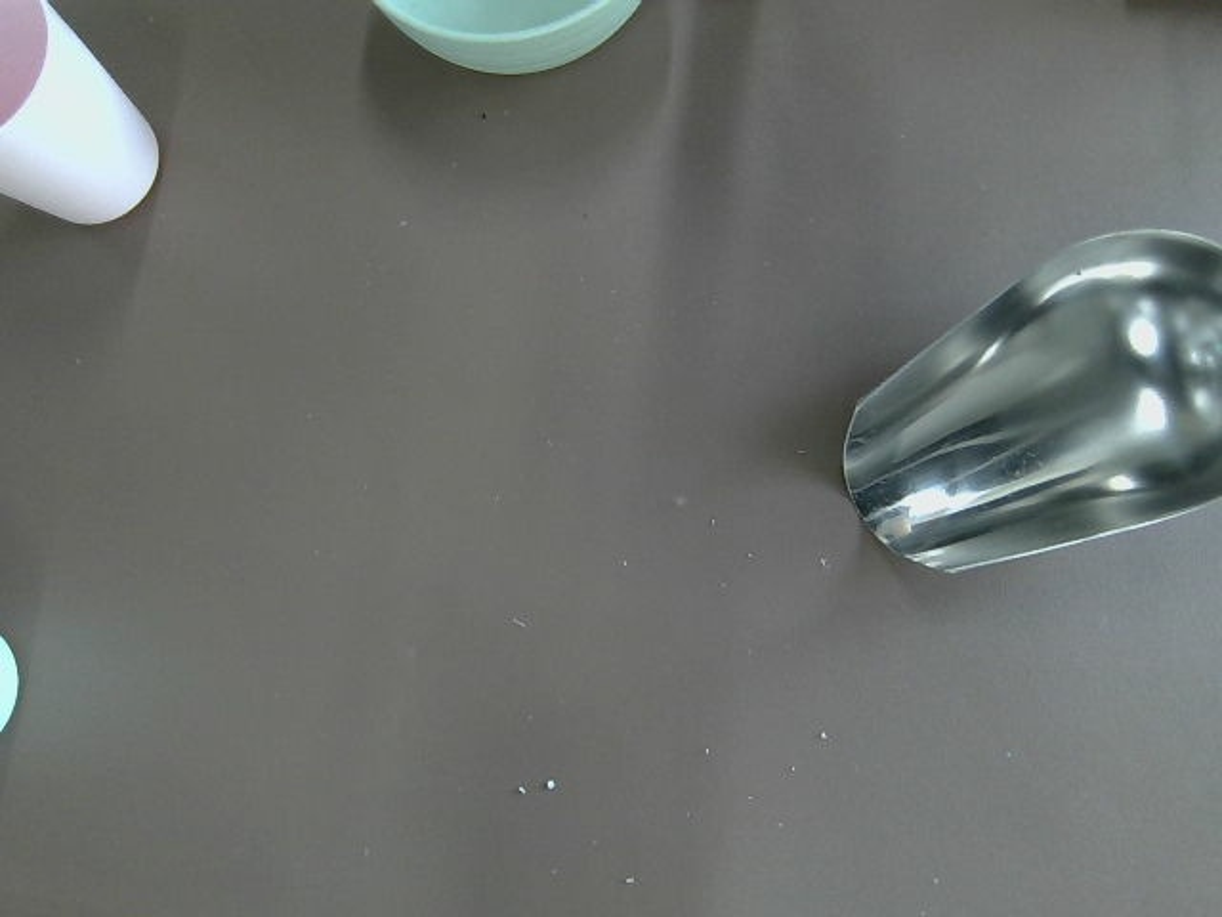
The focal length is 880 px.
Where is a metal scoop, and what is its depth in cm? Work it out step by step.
Position in the image: (1053, 449)
Edges: (1013, 285), (1078, 543)
Size in pixels = sqrt((1078 - 1013)**2 + (543 - 285)**2) = 266 px
Physical size ~ 9.2 cm
Distance from the camera = focal length * physical size / size in pixels = 880 * 9.2 / 266 = 30.4 cm
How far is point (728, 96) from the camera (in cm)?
37.2
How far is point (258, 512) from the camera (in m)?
0.361
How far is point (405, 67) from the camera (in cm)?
38.9
